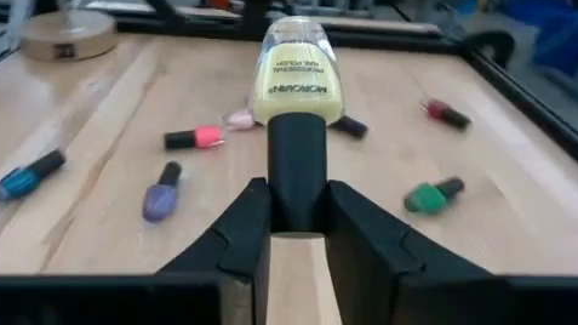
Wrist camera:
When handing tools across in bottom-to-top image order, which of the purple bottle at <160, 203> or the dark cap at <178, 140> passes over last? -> the dark cap
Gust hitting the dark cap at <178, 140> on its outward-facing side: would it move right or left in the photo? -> right
